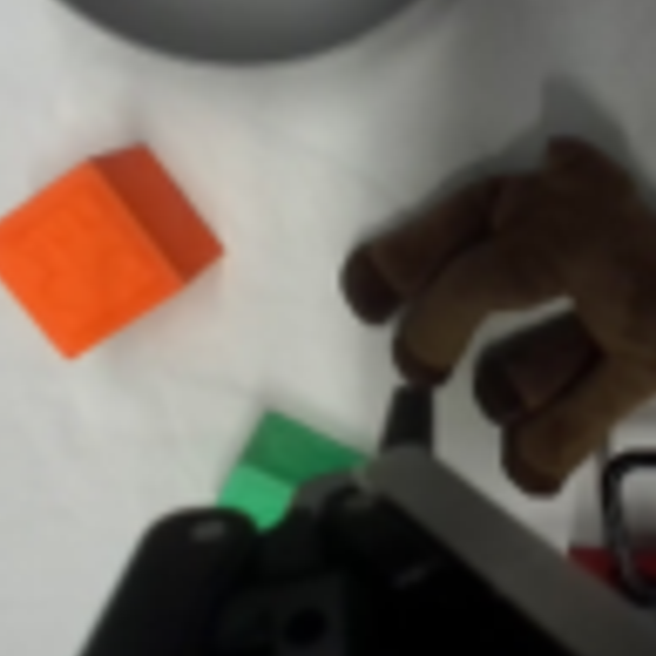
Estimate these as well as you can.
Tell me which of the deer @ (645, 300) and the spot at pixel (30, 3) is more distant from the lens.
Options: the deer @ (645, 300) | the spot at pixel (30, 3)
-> the spot at pixel (30, 3)
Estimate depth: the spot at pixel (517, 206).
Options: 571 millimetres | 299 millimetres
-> 299 millimetres
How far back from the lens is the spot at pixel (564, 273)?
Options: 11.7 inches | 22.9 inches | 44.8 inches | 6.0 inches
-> 11.7 inches
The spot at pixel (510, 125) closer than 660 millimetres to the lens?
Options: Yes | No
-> Yes
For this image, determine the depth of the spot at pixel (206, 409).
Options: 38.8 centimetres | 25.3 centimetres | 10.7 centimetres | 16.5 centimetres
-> 38.8 centimetres
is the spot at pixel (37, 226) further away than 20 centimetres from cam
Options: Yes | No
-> Yes
